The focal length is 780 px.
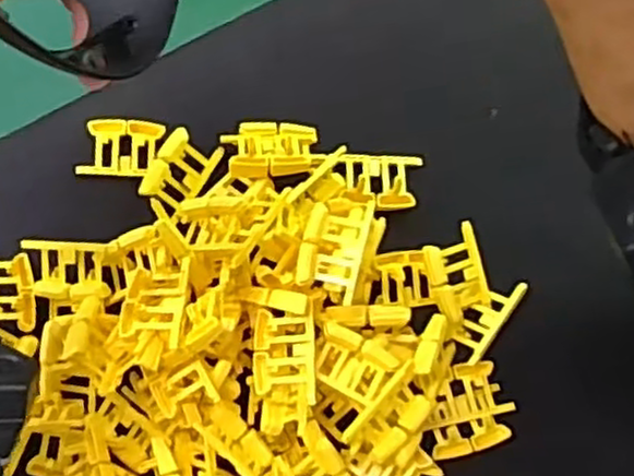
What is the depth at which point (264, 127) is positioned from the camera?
1.224 ft

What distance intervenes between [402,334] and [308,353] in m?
0.055

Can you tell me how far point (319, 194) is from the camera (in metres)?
0.369

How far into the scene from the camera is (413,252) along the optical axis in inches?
14.26

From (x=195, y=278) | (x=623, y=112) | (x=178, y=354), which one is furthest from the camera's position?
(x=195, y=278)

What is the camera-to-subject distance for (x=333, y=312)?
0.340 meters

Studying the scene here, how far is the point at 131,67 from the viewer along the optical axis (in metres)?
0.190

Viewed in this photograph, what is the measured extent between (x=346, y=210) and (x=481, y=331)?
0.283ft

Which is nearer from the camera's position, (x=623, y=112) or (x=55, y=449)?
(x=623, y=112)

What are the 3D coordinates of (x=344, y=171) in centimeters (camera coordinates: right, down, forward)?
(1.2, -3.0, 37.3)

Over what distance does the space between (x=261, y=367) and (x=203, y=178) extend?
99 mm

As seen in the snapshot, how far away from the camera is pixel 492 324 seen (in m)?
0.358

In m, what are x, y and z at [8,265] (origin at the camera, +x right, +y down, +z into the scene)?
(-0.140, 0.012, 0.339)

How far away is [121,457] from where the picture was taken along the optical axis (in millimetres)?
334

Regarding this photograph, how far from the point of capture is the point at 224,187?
0.366 metres

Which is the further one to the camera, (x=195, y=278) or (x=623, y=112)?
(x=195, y=278)

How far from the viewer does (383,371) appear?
0.332m

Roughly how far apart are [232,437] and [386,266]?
0.339 feet

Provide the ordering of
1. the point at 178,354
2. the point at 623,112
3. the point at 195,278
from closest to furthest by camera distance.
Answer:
the point at 623,112, the point at 178,354, the point at 195,278

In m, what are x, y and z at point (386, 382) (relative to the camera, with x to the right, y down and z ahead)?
(0.029, 0.061, 0.326)

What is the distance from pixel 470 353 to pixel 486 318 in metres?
0.017

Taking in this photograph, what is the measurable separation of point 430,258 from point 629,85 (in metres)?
0.130
